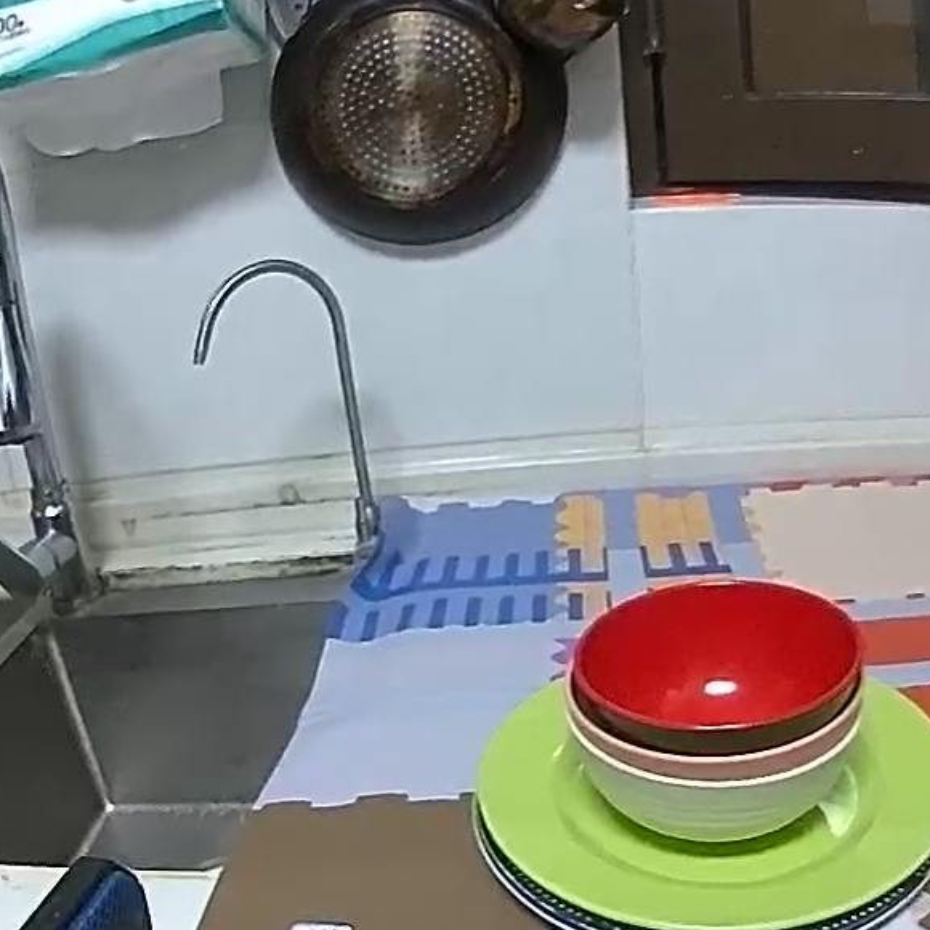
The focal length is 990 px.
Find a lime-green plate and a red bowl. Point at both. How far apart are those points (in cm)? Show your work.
Lime-green plate: pixel (890, 808), depth: about 39.4 cm
Red bowl: pixel (695, 663), depth: about 42.7 cm
Offset in the image plane: about 10.2 cm
Depth offset = 42.7 - 39.4 = 3.3 cm
Distance = sqrt(offset in the image plane^2 + depth offset^2) = sqrt(10.2^2 + 3.3^2) = 10.7 cm
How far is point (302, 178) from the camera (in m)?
0.680
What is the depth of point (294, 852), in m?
0.427
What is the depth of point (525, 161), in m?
0.676
